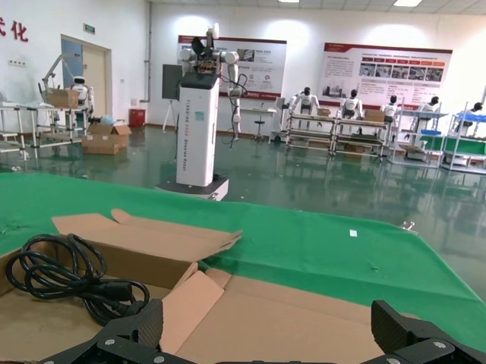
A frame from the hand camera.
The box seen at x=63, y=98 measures 1 foot across.
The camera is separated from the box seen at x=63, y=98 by 15 feet.
